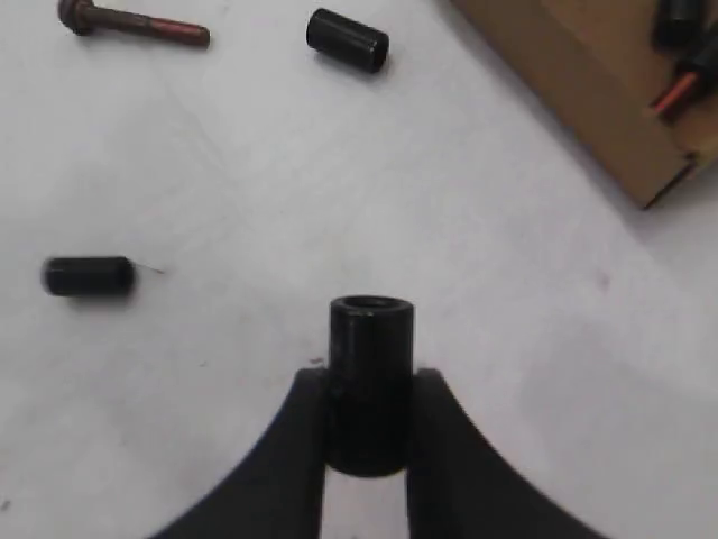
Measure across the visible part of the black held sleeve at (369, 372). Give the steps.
Real span ~ 3.6 cm
Endpoints: (367, 476), (372, 296)
Apparent span = sqrt((372 - 367)**2 + (476 - 296)**2) = 180 px
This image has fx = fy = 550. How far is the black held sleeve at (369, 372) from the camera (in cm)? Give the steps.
Depth = focal length * real span / apparent span = 550 * 3.6 / 180 = 11.0 cm
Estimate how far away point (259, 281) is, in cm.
27.3
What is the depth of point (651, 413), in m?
0.240
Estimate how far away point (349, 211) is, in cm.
27.5
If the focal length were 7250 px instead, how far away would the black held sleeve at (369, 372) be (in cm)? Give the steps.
Depth = focal length * real span / apparent span = 7250 * 3.6 / 180 = 145.0 cm
